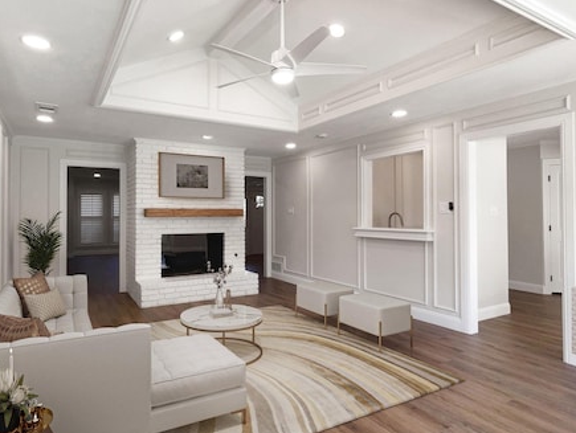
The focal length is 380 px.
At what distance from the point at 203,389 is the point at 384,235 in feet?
12.0

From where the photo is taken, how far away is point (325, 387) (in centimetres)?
295

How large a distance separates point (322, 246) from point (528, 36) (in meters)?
4.24

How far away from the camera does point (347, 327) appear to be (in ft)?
14.8

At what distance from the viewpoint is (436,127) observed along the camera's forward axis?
470 cm

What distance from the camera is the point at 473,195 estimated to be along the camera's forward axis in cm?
437

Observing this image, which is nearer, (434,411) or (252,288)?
(434,411)

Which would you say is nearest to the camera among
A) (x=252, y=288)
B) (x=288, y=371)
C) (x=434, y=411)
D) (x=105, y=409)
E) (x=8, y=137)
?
(x=105, y=409)

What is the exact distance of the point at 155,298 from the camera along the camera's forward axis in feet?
17.3

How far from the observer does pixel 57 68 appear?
2.84 metres

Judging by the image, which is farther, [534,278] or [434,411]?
[534,278]

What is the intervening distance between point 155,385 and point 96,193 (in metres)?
10.8

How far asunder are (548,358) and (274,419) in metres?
2.74

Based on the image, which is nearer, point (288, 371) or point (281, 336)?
point (288, 371)

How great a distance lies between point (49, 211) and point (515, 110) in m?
6.15

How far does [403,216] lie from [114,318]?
15.8 feet

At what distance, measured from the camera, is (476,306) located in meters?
4.38

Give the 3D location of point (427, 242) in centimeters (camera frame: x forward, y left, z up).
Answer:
(481, -169, -32)

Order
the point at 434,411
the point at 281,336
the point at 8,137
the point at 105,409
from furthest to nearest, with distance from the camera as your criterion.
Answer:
the point at 8,137 > the point at 281,336 > the point at 434,411 > the point at 105,409

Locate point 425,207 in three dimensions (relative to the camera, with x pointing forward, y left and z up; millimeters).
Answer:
(4835, -1683, 119)

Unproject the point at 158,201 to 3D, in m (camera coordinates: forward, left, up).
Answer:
(5.66, 2.00, 0.23)

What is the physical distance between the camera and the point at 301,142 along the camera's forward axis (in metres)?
6.12

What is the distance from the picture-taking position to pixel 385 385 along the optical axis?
9.86 feet
